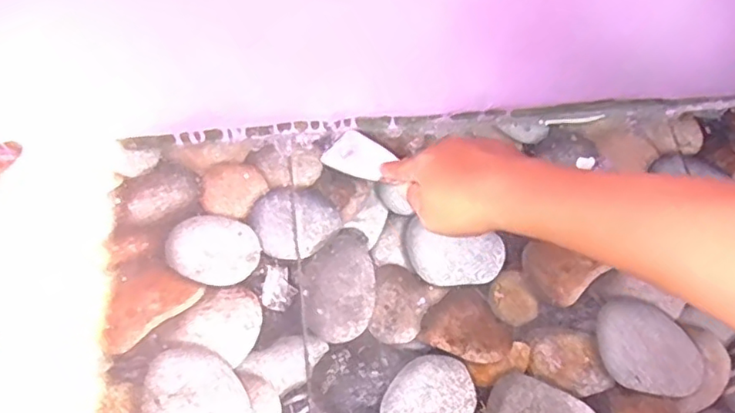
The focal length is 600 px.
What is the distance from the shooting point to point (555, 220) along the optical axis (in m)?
0.37

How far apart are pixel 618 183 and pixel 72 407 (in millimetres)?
458

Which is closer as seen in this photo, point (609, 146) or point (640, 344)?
point (640, 344)

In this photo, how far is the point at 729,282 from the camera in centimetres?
30.3

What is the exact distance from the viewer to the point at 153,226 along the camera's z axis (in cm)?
56.5

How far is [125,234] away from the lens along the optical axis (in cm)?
56.3

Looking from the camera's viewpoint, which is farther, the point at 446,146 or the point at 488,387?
the point at 488,387

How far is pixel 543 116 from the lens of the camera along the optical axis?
0.62 meters

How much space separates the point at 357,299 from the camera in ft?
1.78

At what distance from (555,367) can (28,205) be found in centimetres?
51.5

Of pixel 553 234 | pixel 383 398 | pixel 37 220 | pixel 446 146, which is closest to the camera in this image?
pixel 553 234

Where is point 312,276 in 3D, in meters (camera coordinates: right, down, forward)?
(-0.051, 0.064, 0.550)

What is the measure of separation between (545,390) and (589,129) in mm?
273

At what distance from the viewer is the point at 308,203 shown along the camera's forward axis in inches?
22.87

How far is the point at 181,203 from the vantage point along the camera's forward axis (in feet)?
1.89

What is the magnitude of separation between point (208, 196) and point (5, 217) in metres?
0.19

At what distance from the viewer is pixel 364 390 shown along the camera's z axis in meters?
0.51

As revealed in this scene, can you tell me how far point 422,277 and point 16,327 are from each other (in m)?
0.36

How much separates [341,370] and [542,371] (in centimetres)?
17.5

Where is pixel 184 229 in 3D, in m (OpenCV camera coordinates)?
(-0.173, 0.021, 0.565)

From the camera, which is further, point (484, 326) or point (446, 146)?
point (484, 326)

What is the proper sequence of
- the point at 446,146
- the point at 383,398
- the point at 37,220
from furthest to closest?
the point at 37,220 > the point at 383,398 > the point at 446,146

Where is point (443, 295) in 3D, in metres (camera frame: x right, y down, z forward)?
(0.069, 0.081, 0.548)
